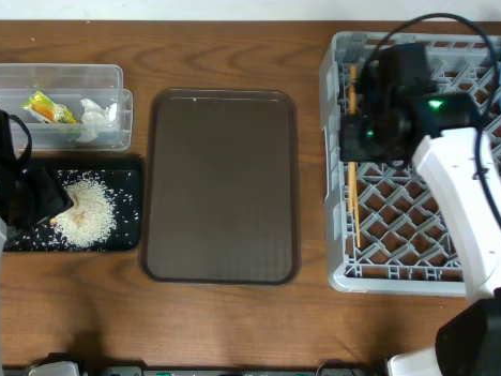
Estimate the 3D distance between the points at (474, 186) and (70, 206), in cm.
48.3
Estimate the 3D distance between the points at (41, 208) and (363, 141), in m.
0.448
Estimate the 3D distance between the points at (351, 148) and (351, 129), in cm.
2.8
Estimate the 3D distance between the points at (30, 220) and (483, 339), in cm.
51.4
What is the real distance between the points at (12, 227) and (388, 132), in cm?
48.3
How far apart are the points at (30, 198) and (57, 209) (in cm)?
4.5
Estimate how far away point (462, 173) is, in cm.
47.9
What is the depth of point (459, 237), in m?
0.473
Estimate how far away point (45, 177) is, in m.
0.651
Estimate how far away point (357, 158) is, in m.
0.697
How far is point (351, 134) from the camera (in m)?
0.698
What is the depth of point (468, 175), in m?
0.476
